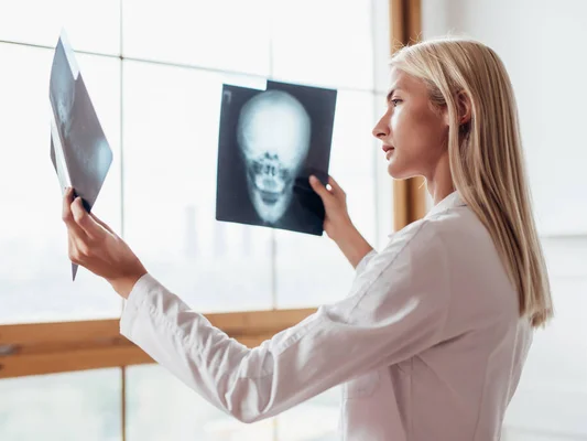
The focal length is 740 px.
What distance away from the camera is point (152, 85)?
5.82 feet

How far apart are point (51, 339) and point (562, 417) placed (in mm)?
1291

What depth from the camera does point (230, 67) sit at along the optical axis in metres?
1.91

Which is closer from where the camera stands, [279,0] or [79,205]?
[79,205]

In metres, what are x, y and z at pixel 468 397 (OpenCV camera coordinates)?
(0.23, 0.24, 0.99)

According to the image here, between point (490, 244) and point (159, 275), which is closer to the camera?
point (490, 244)

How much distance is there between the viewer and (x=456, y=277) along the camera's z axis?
37.3 inches

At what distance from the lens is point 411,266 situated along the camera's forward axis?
93 centimetres

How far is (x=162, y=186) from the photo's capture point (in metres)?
1.77

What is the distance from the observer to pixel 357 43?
2229 millimetres

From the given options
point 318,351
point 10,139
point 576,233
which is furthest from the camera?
point 576,233

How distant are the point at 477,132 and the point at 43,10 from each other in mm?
1042

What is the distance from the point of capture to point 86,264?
1.03 meters

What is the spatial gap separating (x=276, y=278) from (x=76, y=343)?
0.60 meters

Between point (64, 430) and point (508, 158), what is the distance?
1119 millimetres

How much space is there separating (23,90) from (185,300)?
603 mm

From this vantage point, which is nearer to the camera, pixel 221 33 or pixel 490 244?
pixel 490 244

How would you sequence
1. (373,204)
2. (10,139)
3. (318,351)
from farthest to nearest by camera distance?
(373,204), (10,139), (318,351)

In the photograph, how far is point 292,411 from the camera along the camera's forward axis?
79.7 inches

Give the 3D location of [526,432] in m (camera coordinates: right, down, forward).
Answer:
(0.63, 0.58, 2.01)

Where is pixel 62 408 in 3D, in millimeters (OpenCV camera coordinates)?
(-504, 409, 1602)

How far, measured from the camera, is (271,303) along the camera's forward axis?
197 cm

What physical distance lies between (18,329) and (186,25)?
84 centimetres
